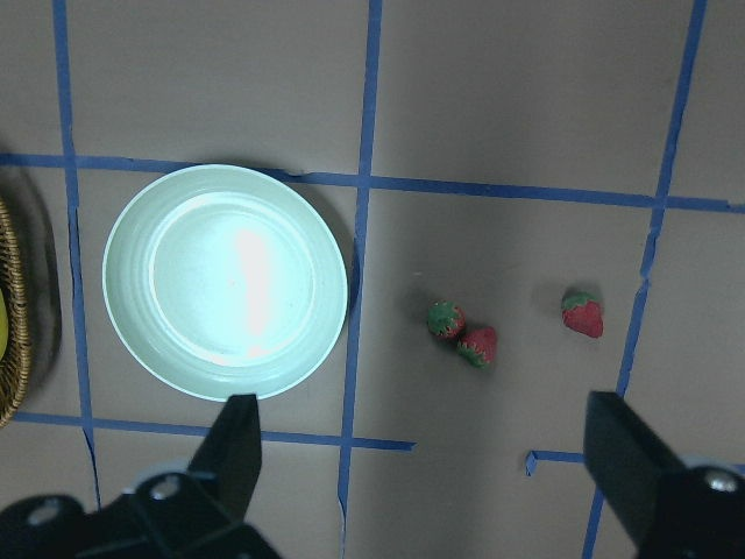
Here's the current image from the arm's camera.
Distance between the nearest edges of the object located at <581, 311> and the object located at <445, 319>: 7.9 cm
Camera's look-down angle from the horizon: 75°
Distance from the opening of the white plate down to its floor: 1.9 cm
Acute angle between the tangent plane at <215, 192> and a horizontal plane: 20°
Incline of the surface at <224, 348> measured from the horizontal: 6°
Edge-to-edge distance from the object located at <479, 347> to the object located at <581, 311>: 5.3 cm
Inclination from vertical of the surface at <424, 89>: 90°
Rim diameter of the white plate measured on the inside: 18.4 cm
